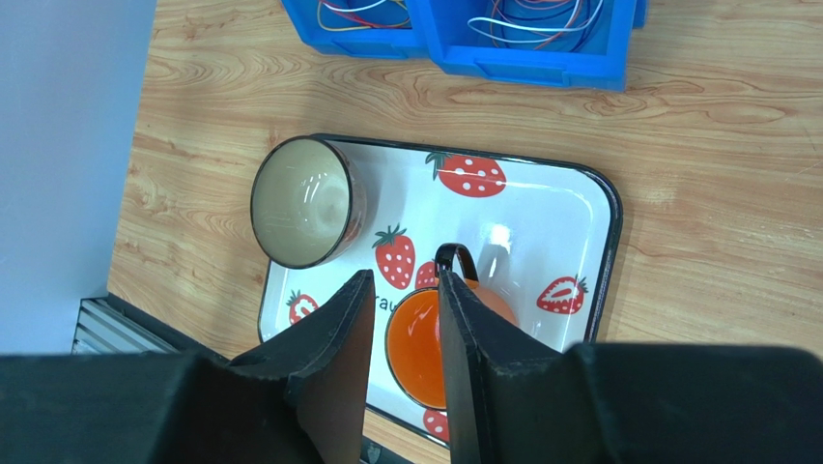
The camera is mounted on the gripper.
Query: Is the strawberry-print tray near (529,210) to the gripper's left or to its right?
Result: Right, as far as I can tell.
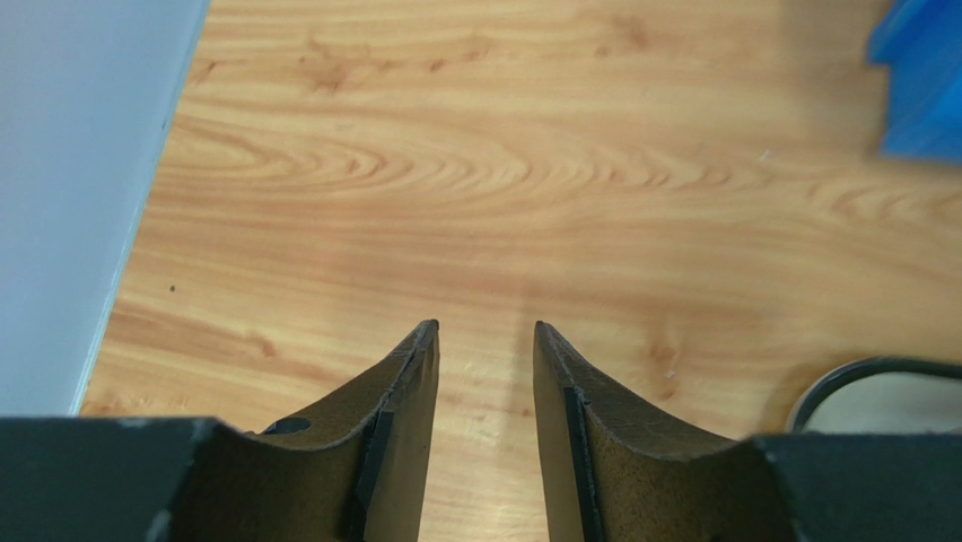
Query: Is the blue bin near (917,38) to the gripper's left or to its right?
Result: Right, as far as I can tell.
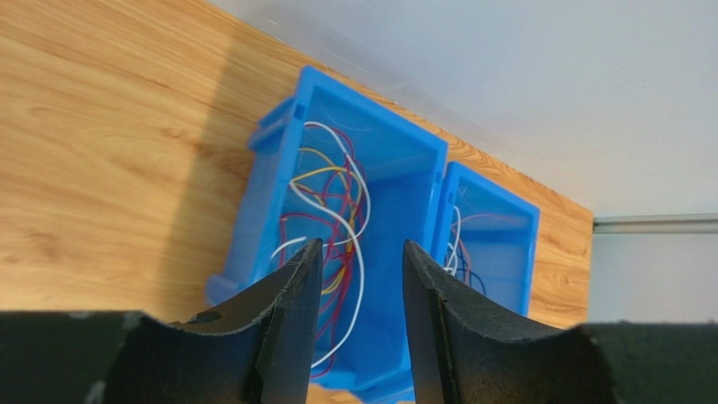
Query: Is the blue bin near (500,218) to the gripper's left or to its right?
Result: Right, as far as I can tell.
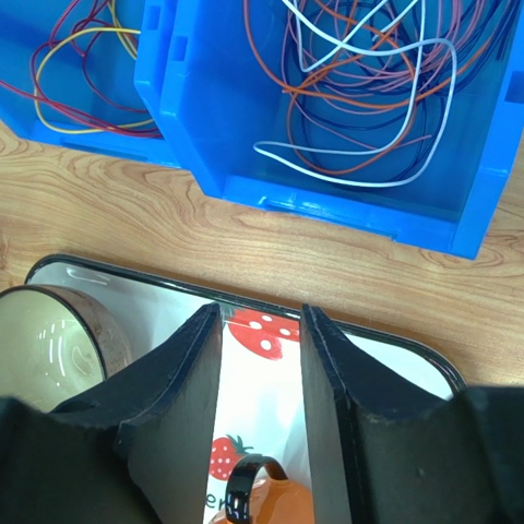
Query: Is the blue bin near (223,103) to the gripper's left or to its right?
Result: Left, as far as I can tell.
